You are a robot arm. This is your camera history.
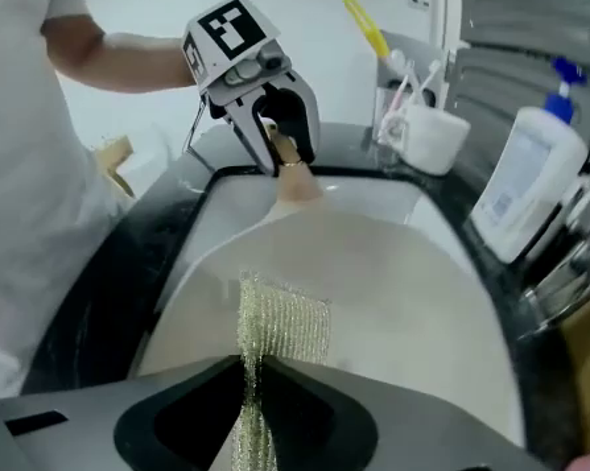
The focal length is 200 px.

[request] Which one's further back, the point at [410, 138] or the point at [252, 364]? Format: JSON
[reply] {"answer": "point at [410, 138]"}
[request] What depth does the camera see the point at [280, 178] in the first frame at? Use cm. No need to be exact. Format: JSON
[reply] {"answer_cm": 23}
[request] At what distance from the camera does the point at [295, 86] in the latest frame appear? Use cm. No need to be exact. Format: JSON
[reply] {"answer_cm": 21}
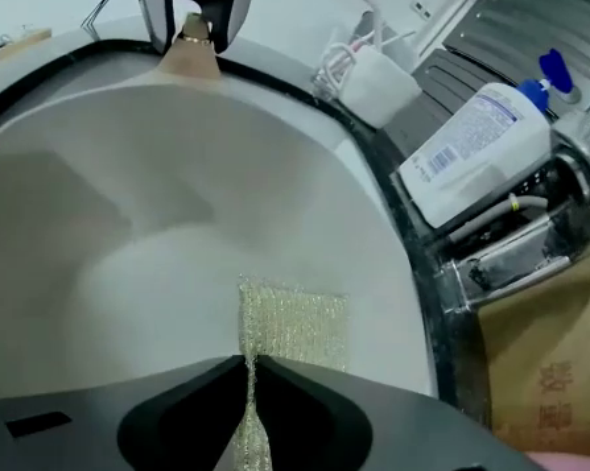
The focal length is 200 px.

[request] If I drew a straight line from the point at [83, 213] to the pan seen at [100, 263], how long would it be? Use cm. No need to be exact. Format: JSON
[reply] {"answer_cm": 4}
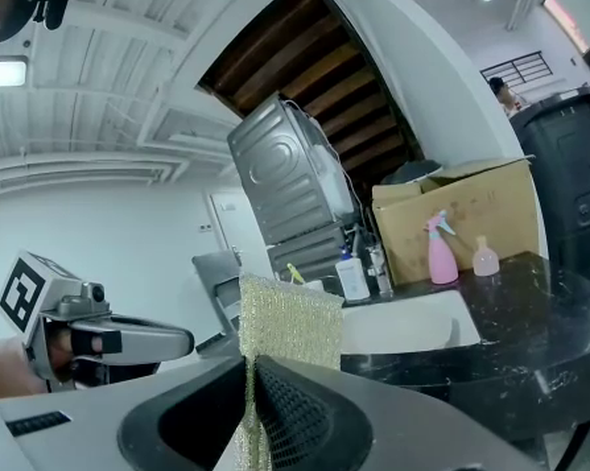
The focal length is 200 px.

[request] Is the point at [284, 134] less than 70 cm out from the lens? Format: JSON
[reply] {"answer": false}
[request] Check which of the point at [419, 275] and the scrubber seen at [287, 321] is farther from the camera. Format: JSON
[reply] {"answer": "point at [419, 275]"}
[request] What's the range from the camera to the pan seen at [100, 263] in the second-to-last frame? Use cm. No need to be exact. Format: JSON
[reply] {"answer_cm": 11}
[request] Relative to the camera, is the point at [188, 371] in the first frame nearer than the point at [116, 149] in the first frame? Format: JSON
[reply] {"answer": true}
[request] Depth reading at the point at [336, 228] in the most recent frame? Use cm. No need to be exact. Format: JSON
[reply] {"answer_cm": 105}
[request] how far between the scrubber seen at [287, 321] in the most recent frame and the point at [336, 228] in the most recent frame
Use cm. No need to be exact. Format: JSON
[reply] {"answer_cm": 96}
